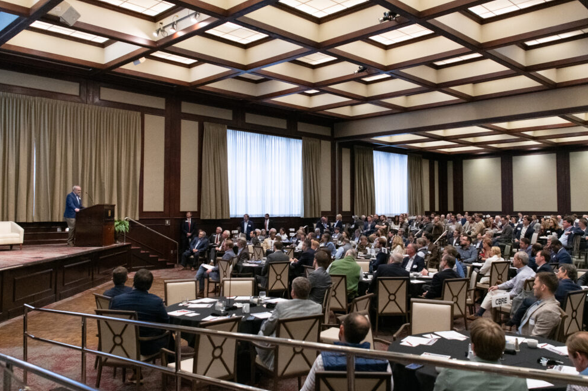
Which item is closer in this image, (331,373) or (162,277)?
(331,373)

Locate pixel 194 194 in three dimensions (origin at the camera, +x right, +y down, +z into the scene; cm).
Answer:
(-289, -5, 1391)

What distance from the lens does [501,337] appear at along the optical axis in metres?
2.40

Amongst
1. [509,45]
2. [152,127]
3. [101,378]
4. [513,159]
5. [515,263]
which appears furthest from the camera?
[513,159]

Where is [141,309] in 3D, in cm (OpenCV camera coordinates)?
(-137, 102, 434)

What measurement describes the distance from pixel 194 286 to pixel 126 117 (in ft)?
25.3

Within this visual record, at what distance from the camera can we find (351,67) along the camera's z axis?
11.4 m

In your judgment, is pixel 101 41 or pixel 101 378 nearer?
pixel 101 378

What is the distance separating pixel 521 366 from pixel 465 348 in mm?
458

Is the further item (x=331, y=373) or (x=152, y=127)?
(x=152, y=127)

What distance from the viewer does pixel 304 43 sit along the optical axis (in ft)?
29.4

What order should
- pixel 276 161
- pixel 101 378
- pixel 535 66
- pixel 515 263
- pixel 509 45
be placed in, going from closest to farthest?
pixel 101 378
pixel 515 263
pixel 509 45
pixel 535 66
pixel 276 161

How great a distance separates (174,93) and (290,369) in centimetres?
1087

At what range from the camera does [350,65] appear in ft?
37.5

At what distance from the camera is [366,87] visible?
44.7ft

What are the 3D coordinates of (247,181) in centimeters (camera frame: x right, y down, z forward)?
(-151, -46, 1546)

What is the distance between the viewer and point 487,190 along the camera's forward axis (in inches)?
990

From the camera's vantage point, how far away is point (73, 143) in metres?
11.4

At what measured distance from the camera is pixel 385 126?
16495 millimetres

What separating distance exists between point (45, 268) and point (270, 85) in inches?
312

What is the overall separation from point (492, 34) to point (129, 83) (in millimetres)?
8739

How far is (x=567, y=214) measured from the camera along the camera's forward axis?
22.2 metres

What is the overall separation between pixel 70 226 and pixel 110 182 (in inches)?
86.1
